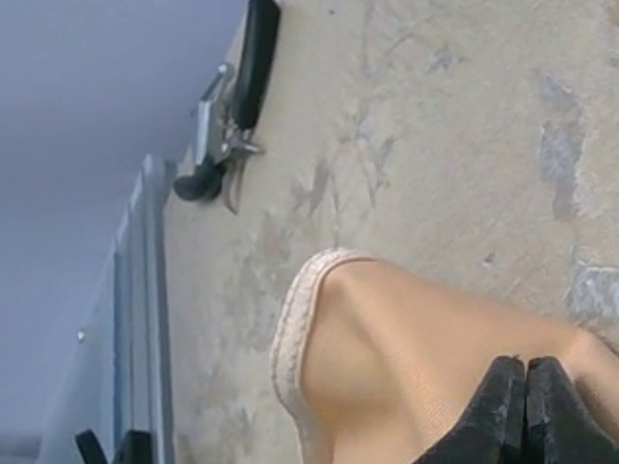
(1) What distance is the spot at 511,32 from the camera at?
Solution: 212 millimetres or so.
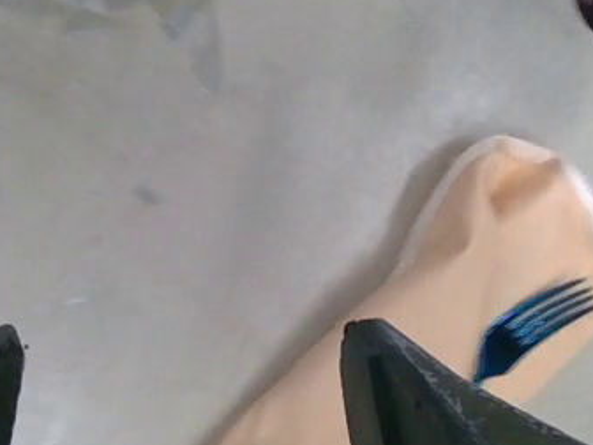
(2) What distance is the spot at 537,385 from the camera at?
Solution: 367 millimetres or so.
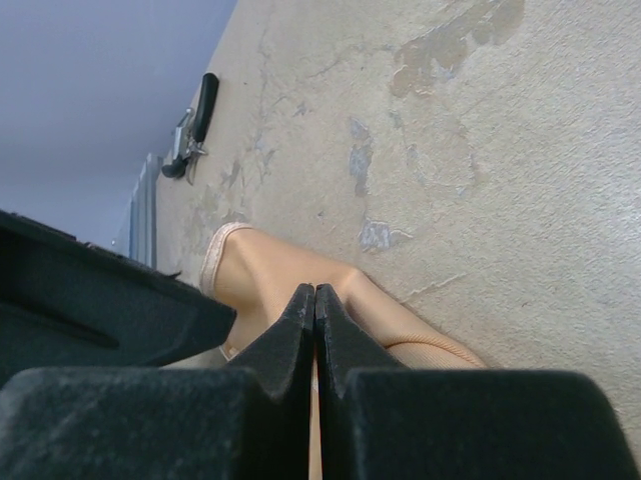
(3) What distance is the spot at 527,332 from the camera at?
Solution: 110 millimetres or so.
